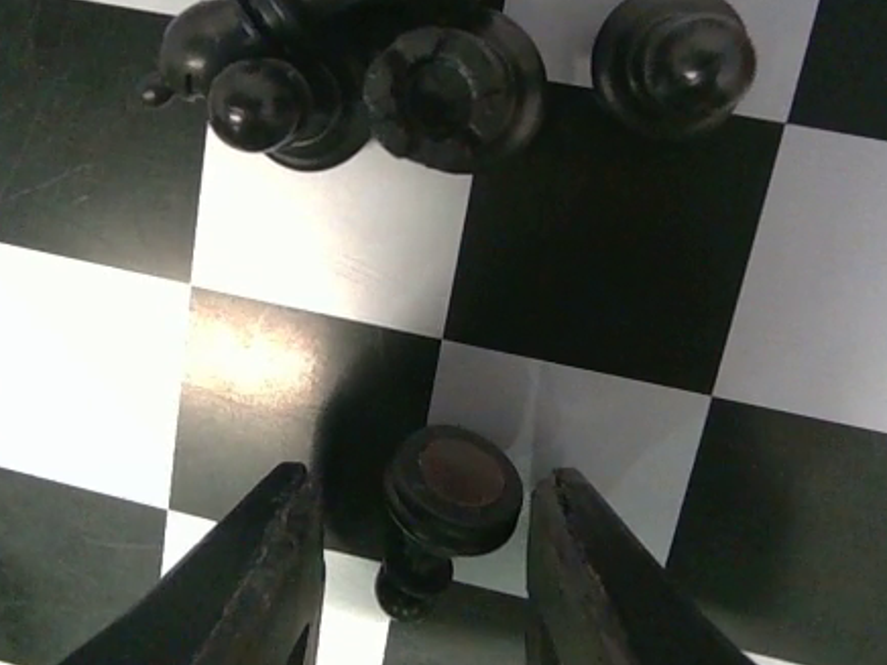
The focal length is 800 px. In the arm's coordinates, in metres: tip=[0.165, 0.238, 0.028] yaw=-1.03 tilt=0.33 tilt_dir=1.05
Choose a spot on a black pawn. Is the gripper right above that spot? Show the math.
Black pawn: at (454, 495)
Spot straight below the gripper: (436, 498)
Gap right in the image ≈ 0.003 m
Gap up in the image ≈ 0.005 m
Image right, in the arm's axes = (cos(yaw), sin(yaw)) = (cos(-1.03), sin(-1.03)) = (0.515, -0.857)
Image up, in the arm's axes = (-sin(yaw), cos(yaw)) = (0.857, 0.515)
Move = gap right × image right + gap up × image up = 0.003 × (0.515, -0.857) + 0.005 × (0.857, 0.515) = (0.006, 0.000) m
New position = tip + move = (0.165, 0.238) + (0.006, 0.000) = (0.171, 0.238) m
Distance to move = √(0.006² + 0.000²) = 0.006 m
Lined up (within 0.02 m)? 0.006 < 0.02, so yes
